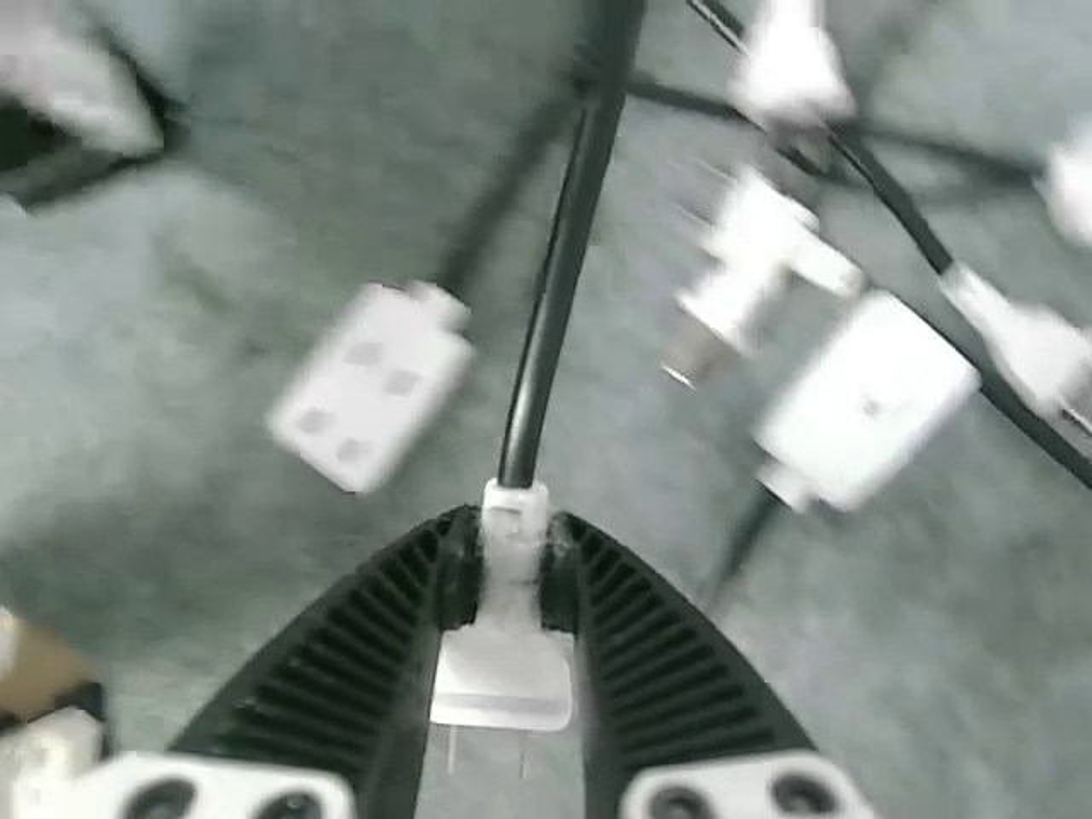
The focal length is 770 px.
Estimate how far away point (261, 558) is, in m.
0.233
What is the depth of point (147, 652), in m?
0.230
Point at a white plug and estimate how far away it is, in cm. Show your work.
Pixel: (377, 379)
Opposite edges: (314, 466), (441, 290)
Size in pixels = √((441 − 314)² + (466 − 290)²) = 217 px
Physical size ≈ 6.1 cm
Depth = focal length × physical size ÷ size in pixels = 770 × 6.1 ÷ 217 = 21.6 cm
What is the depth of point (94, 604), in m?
0.230
